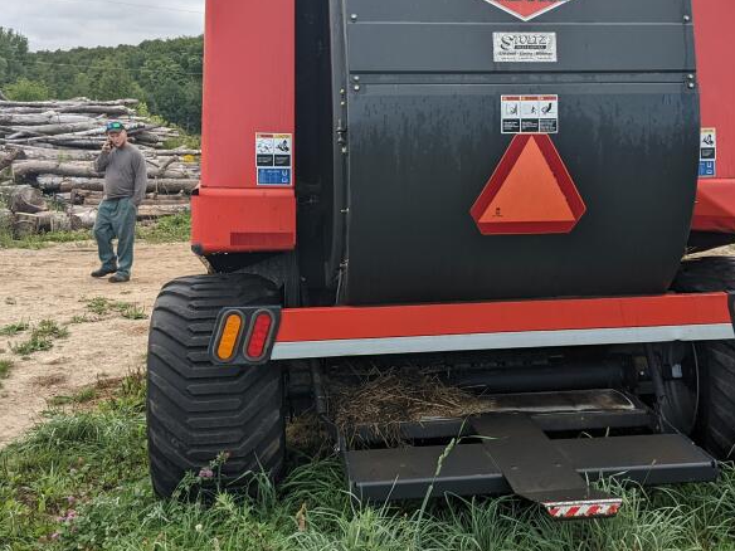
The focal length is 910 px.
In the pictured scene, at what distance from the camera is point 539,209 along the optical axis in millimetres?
3161

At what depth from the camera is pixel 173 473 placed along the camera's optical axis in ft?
11.5

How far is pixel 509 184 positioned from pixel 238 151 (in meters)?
1.04

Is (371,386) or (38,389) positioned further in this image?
(38,389)

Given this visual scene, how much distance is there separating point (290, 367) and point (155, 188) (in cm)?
1462

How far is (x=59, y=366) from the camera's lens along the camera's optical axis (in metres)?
6.59

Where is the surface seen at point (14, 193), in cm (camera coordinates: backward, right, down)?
(-1547, -580, -138)

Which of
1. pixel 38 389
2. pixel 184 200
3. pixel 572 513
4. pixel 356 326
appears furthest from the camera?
pixel 184 200

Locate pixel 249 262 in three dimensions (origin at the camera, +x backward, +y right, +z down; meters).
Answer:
(-3.89, -0.49, -0.06)

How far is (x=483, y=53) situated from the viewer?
3126mm

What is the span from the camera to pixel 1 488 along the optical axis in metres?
4.01

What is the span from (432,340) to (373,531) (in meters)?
0.72

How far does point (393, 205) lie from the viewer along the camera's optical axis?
10.3 feet

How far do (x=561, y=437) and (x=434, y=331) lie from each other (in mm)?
901

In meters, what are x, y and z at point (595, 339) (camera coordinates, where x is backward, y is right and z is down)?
(-3.37, 0.86, 0.24)

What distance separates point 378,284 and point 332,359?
63 cm

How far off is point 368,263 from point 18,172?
15.2 meters

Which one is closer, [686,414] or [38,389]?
[686,414]

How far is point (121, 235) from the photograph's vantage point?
33.9ft

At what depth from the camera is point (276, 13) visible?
11.2 feet

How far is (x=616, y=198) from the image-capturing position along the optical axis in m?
3.21

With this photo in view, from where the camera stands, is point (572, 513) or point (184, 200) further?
point (184, 200)

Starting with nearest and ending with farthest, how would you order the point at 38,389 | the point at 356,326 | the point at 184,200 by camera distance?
the point at 356,326 < the point at 38,389 < the point at 184,200
